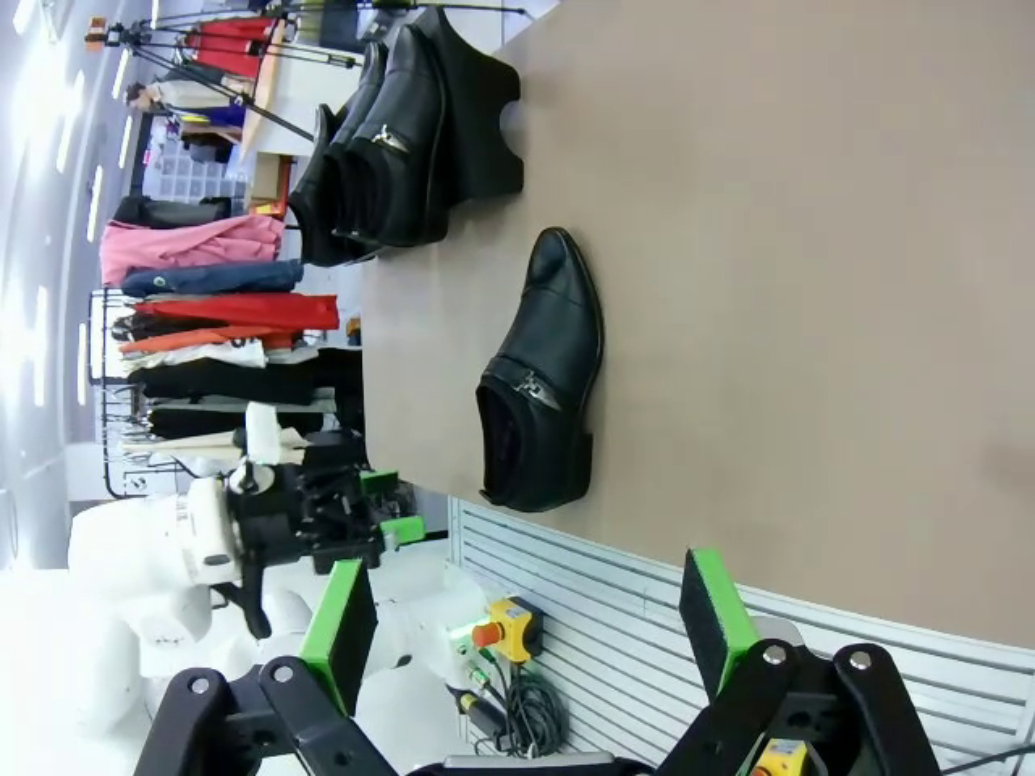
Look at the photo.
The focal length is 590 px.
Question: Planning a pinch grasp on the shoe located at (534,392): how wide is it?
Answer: About 10.1 cm

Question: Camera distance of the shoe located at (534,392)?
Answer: About 52.2 cm

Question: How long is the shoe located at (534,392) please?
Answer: About 27.4 cm

